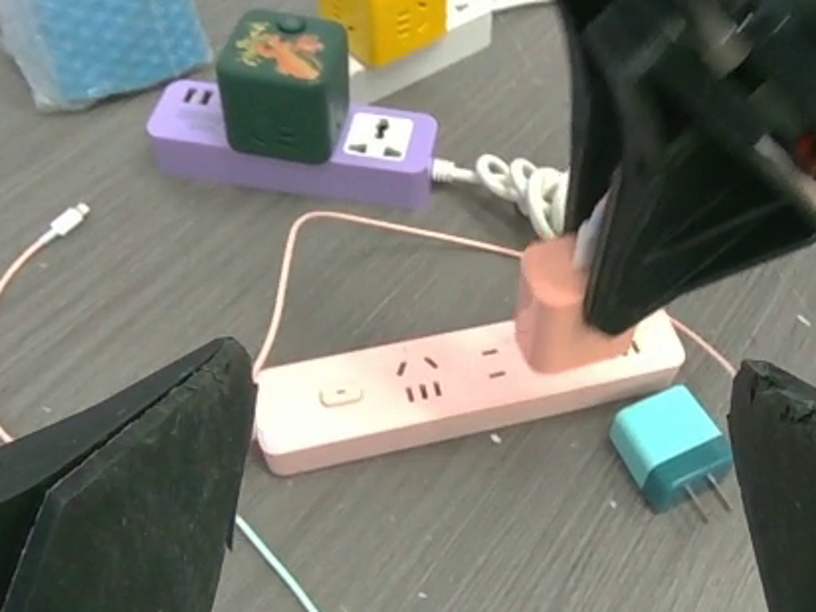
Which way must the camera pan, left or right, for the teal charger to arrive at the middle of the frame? right
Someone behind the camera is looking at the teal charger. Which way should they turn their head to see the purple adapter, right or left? left
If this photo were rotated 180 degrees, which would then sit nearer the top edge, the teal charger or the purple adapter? the teal charger
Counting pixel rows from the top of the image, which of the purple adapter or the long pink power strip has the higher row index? the long pink power strip
